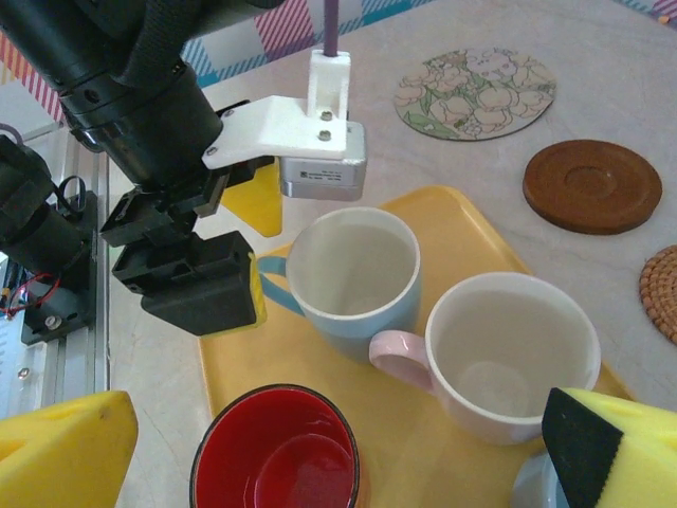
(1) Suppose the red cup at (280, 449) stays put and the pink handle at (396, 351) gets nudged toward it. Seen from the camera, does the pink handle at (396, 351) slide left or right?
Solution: Left.
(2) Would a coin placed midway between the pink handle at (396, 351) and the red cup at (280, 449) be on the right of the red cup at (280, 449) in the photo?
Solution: Yes.
